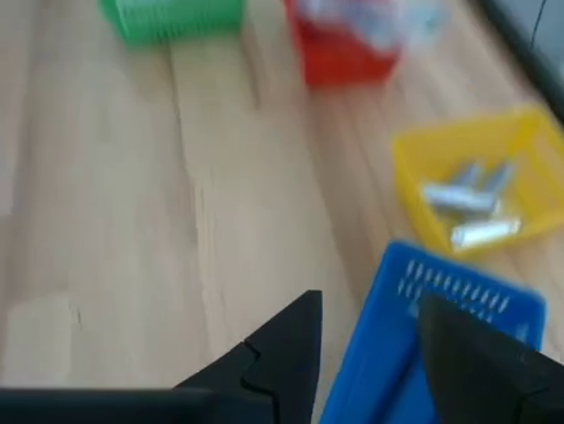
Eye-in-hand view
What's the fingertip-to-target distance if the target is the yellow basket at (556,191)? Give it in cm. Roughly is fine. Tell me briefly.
Distance is 32 cm.

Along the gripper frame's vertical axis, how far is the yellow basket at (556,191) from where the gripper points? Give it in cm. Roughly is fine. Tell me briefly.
The gripper should go 4 cm down.

